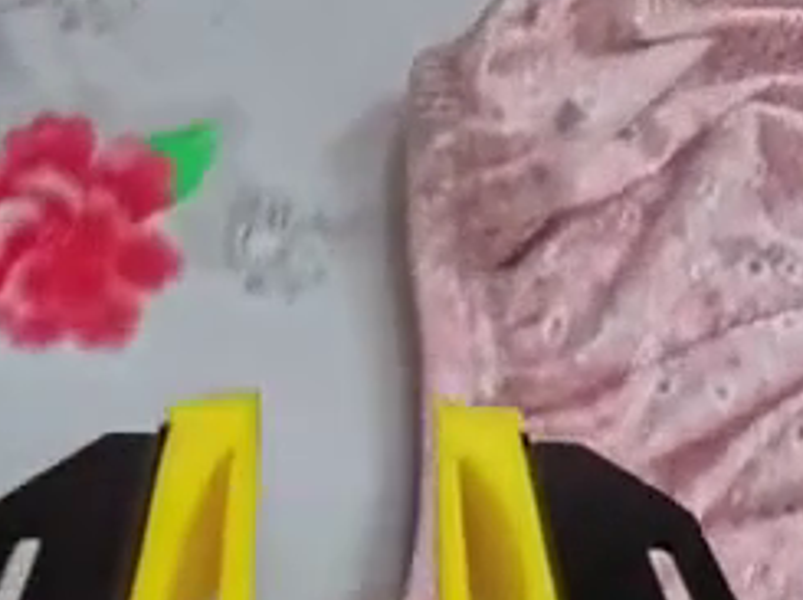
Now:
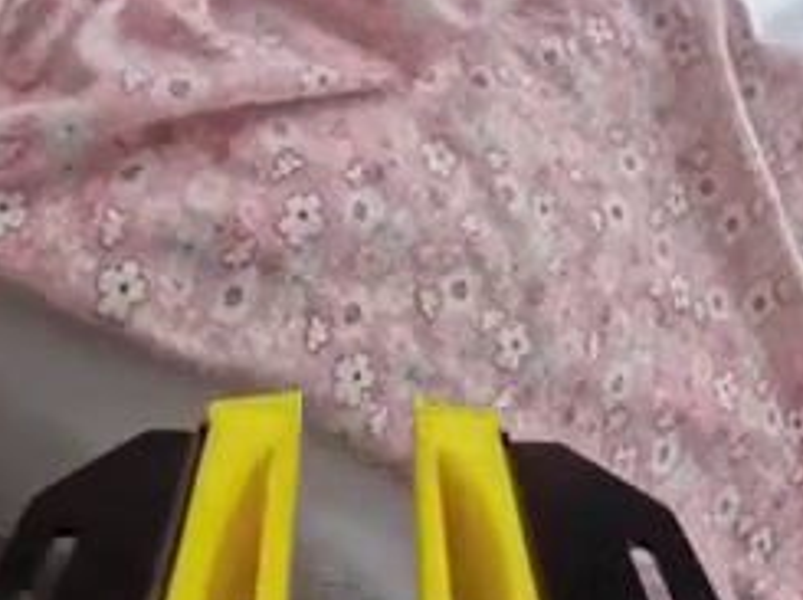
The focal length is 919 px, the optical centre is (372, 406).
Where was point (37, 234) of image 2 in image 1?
out of view
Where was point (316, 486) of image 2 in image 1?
out of view
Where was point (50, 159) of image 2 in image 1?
out of view
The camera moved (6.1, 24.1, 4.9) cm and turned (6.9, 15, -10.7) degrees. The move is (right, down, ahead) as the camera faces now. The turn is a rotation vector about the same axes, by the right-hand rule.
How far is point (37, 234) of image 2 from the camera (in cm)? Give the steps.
Same point in image 1: out of view, so can't triangulate
Depth by eye ≈ 20.6 cm
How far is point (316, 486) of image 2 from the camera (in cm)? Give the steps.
Same point in image 1: out of view, so can't triangulate
Depth by eye ≈ 26.5 cm
